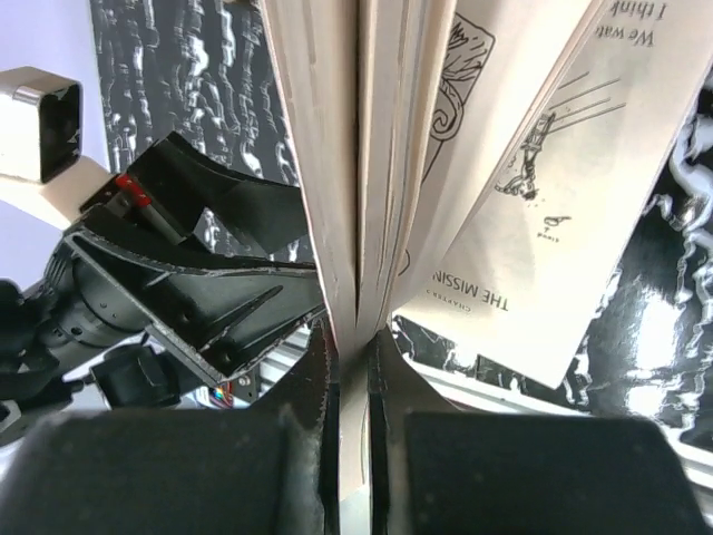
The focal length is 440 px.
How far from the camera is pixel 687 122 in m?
0.254

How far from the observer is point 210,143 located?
507 mm

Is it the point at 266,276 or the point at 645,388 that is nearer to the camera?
the point at 266,276

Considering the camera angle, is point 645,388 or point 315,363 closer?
point 315,363

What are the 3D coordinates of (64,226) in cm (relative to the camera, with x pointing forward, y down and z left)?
(20.2, -2.1, 13.9)

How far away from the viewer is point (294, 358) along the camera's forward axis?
500 millimetres

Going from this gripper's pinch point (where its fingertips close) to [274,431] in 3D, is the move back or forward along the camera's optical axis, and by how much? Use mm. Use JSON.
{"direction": "back", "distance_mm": 108}

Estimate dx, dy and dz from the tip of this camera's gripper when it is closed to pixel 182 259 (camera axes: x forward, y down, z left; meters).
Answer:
(0.045, -0.025, 0.078)

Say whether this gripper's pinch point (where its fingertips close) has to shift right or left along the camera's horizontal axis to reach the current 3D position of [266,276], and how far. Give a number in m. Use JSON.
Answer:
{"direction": "left", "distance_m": 0.043}

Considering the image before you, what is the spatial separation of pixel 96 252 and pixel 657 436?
0.201 meters

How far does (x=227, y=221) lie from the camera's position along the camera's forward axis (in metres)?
0.296

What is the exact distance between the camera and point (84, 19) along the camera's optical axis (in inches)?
23.95

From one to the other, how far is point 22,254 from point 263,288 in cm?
64.4

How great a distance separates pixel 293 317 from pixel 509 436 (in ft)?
0.641

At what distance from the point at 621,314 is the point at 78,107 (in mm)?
345

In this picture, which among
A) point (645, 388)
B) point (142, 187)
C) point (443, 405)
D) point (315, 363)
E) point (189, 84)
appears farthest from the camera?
point (189, 84)

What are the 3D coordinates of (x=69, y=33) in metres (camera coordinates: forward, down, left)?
(0.639, -0.353, 0.431)

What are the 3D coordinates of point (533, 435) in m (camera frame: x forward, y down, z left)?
(0.033, 0.012, -0.013)

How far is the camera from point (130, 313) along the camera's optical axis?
23.7 cm

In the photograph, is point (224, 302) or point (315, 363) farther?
point (224, 302)

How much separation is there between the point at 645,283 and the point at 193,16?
513mm

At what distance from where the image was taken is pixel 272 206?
293 millimetres

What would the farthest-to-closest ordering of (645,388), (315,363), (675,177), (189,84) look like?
(189,84), (645,388), (675,177), (315,363)

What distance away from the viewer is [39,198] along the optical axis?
0.194 m

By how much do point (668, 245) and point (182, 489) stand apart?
0.320 meters

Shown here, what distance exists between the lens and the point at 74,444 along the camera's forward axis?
3.2 cm

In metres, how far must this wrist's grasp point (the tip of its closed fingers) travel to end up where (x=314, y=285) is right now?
0.070
